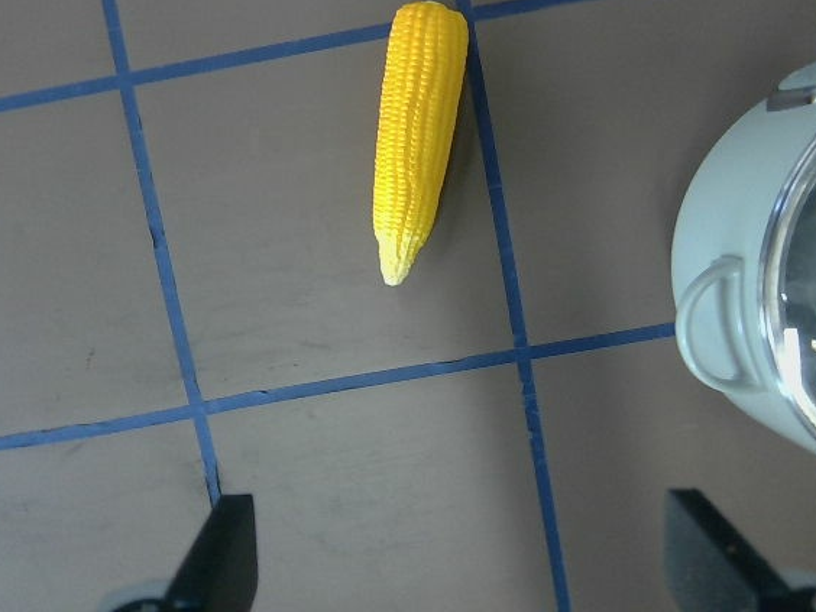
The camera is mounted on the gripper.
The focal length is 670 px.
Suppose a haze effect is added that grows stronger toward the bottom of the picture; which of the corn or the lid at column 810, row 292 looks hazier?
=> The lid
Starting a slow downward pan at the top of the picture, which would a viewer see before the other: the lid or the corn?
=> The corn
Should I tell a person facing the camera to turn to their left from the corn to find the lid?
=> Yes
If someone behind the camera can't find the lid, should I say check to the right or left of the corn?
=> Right
